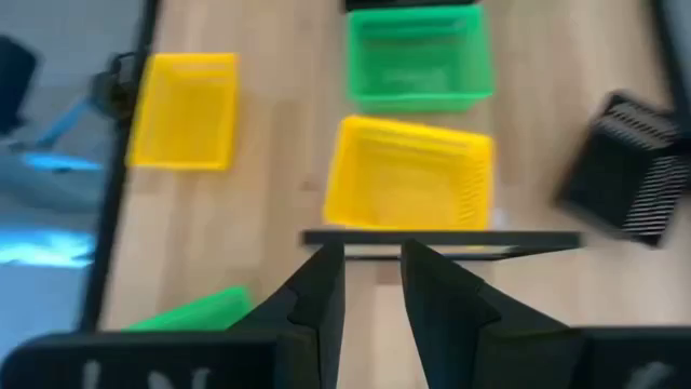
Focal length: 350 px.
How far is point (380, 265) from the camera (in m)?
0.417
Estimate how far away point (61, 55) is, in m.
1.464
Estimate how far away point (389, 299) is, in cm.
41.0
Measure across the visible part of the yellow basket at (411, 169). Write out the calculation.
Physical span ≈ 16.9 cm
Edges: (330, 168), (492, 189)
Span in pixels = √((492 - 330)² + (189 - 168)²) = 163 px
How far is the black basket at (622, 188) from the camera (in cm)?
40.9
